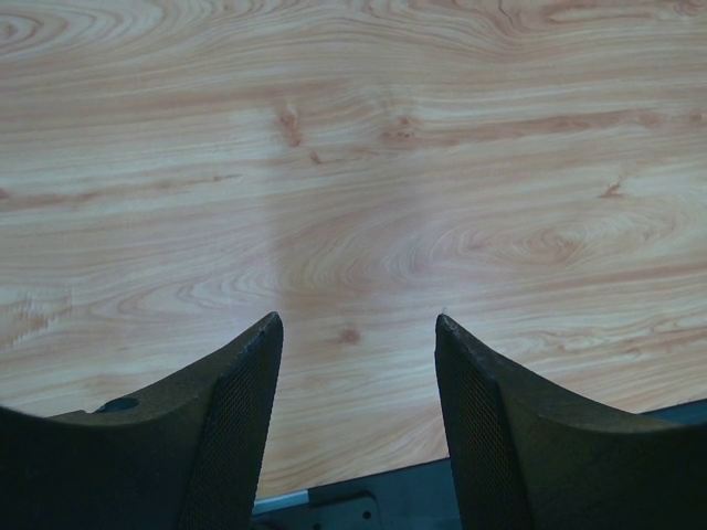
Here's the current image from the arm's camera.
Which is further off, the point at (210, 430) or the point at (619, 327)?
Between the point at (210, 430) and the point at (619, 327), the one lying at greater depth is the point at (619, 327).
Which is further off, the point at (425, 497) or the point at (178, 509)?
Between the point at (425, 497) and the point at (178, 509), the one lying at greater depth is the point at (425, 497).
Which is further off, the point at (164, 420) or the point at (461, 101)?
Between the point at (164, 420) and the point at (461, 101), the one lying at greater depth is the point at (461, 101).
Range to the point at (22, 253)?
The distance between the lens and the point at (22, 253) is 11.9 inches.
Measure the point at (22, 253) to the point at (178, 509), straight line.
The estimated distance from the point at (178, 509) to the point at (22, 253) is 12.6 inches.
